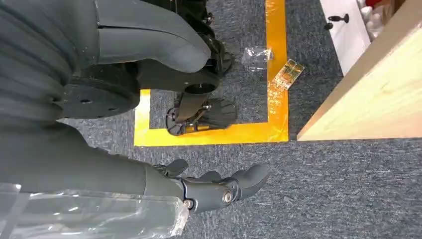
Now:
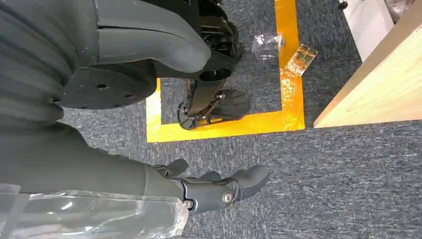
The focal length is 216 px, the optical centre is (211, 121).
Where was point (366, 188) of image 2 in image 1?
[342, 201]
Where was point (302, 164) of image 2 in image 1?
[284, 175]
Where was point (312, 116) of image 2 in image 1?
[295, 129]
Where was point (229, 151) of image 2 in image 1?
[214, 159]
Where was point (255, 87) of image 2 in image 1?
[242, 98]
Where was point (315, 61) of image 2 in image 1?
[301, 77]
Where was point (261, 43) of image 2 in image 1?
[250, 55]
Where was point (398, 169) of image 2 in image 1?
[373, 184]
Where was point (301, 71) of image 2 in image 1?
[288, 85]
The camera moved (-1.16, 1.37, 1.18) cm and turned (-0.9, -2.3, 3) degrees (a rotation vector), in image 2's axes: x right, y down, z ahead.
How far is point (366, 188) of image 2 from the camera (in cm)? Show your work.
Match in image 1: (342, 201)
Lens distortion: small
Without the rotation = (342, 201) rotated by (0.9, 2.3, -3) degrees = (357, 192)
Parallax in x = 357 - 366 = -9 px, too small to triangulate
Depth: about 52.7 cm
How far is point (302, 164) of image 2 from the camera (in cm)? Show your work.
Match in image 1: (284, 175)
Lens distortion: small
Without the rotation = (284, 175) rotated by (0.9, 2.3, -3) degrees = (296, 168)
Parallax in x = 296 - 302 = -6 px, too small to triangulate
Depth: about 58.2 cm
